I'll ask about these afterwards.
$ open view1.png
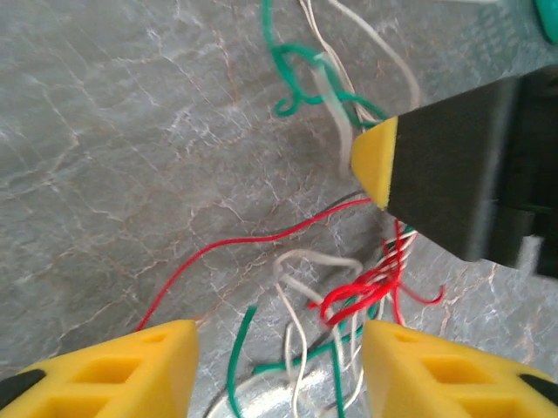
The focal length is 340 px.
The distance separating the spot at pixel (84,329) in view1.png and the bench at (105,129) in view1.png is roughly 8.4cm.
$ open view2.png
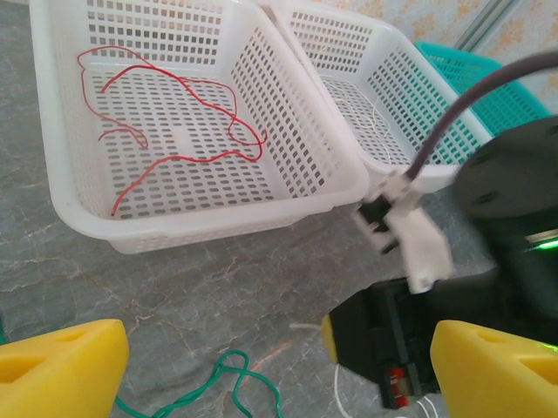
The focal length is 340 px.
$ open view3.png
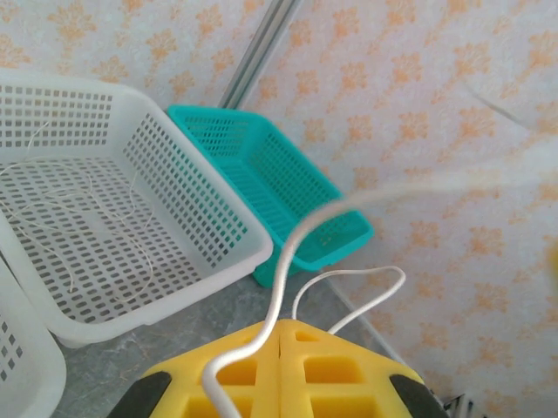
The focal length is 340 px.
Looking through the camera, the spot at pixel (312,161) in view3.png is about 69.7cm away.
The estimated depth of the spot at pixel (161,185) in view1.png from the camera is 15.6cm.
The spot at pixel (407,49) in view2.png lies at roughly 58.3cm from the camera.
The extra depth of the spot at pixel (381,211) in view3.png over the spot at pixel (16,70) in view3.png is 23.0cm.
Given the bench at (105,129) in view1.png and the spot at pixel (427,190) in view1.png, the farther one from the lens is the bench at (105,129) in view1.png.
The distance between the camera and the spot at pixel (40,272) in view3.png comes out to 35.4cm.
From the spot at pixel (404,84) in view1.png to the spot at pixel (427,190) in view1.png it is 14.3cm.
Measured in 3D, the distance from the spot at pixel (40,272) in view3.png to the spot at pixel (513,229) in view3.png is 63.2cm.
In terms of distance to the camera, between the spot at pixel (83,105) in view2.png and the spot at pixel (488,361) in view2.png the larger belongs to the spot at pixel (83,105) in view2.png.
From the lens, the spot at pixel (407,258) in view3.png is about 61.9cm away.
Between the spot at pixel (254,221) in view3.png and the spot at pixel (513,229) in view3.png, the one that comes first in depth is the spot at pixel (254,221) in view3.png.
